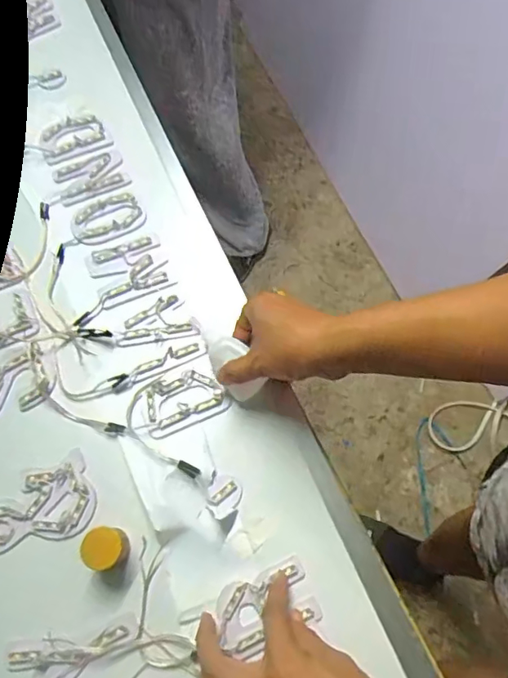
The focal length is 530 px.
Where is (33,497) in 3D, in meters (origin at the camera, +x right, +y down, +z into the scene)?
(-0.201, 0.145, 0.485)

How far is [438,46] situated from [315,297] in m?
0.892

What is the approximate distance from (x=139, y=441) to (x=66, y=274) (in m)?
0.203

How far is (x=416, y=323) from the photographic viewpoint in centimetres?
37.7

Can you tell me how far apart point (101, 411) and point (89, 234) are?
0.202 m

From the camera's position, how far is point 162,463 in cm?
49.0

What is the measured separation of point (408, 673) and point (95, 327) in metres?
0.424

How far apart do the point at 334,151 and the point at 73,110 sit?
1483 millimetres

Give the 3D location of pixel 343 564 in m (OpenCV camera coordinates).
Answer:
(0.080, 0.202, 0.475)

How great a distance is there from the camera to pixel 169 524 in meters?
0.472

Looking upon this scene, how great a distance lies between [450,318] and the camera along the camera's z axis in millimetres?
366

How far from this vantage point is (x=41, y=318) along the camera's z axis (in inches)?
21.72

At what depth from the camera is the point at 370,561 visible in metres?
0.487

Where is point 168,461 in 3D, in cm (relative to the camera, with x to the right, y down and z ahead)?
(-7.9, 11.3, 48.9)

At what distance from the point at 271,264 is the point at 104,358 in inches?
35.70

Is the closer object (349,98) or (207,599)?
(207,599)

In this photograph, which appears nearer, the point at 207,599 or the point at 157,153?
the point at 207,599

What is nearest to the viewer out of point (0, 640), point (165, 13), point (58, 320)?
point (0, 640)

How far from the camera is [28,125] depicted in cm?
62.8

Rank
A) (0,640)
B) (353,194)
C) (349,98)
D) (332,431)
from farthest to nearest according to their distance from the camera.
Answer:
1. (353,194)
2. (349,98)
3. (332,431)
4. (0,640)

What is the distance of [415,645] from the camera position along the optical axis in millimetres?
463

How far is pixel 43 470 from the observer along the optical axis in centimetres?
49.4
